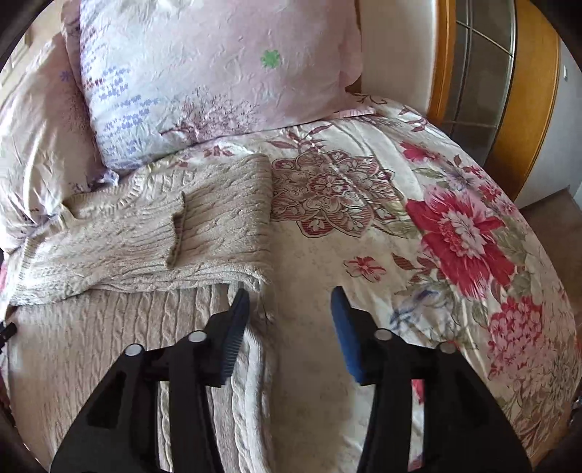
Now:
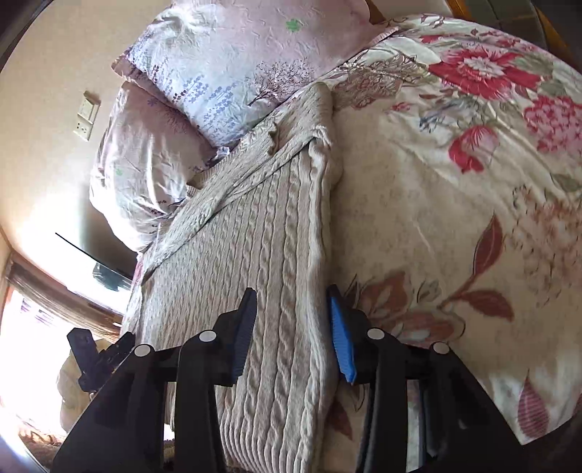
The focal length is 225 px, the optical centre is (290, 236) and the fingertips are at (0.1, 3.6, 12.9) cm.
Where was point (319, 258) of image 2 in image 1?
out of view
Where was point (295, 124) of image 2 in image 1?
[213, 219]
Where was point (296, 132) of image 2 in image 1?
[214, 246]
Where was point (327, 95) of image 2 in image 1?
[267, 185]
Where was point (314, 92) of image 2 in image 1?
[252, 172]
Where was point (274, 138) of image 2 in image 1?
[178, 226]
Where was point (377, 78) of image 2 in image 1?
[339, 186]
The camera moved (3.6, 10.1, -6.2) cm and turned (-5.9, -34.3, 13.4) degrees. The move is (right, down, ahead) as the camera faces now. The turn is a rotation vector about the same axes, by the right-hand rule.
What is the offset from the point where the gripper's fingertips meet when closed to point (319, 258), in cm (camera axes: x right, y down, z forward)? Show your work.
Match in image 1: out of view, so can't triangulate
Depth by eye: about 12.2 cm
Right of the camera = (x - centre x) * depth / focal length = (319 - 290) * 12.2 / 225 = 1.6 cm
Down from the camera = (y - centre y) * depth / focal length = (258 - 236) * 12.2 / 225 = 1.2 cm
Offset = (right, down, depth) - fingertips = (1.6, 1.2, 12.2) - (0.1, 3.6, 12.9) = (1.5, -2.4, -0.7) cm
Between the fingers? no
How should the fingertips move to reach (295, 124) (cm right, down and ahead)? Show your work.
Match in image 1: (213, 219)
Lens distortion: too large to triangulate
Depth by eye: about 24.0 cm
Right of the camera: about 0.6 cm
Down from the camera: about -13.1 cm
Offset = (right, down, depth) - fingertips = (0.6, -13.1, 24.0) - (0.1, 3.6, 12.9) = (0.5, -16.7, 11.1) cm
Between the fingers? no
